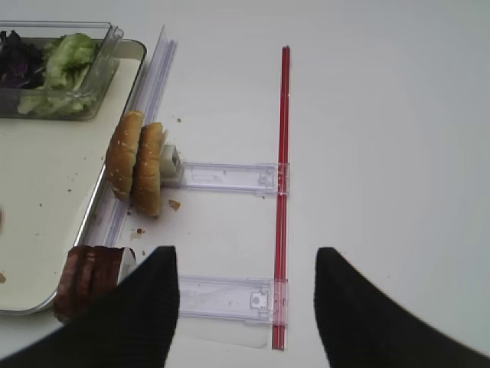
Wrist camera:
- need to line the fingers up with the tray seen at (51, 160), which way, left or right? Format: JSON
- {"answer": "left"}
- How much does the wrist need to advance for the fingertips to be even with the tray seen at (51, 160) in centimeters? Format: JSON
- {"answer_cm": 29.8}
